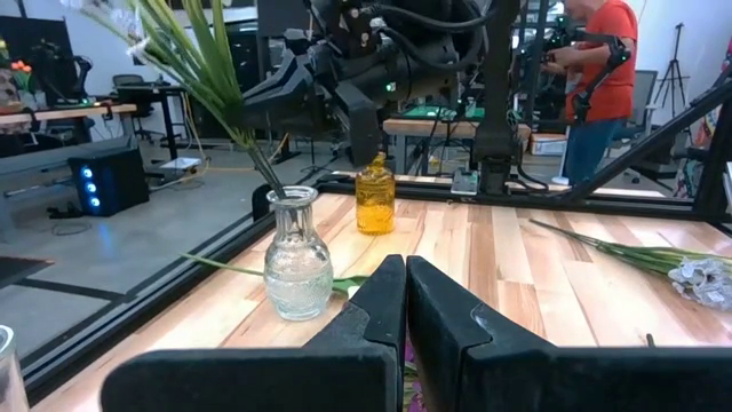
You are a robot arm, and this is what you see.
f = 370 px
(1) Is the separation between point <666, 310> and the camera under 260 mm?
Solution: No
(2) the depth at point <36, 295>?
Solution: It's about 2078 mm away.
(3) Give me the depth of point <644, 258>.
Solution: Around 496 mm.
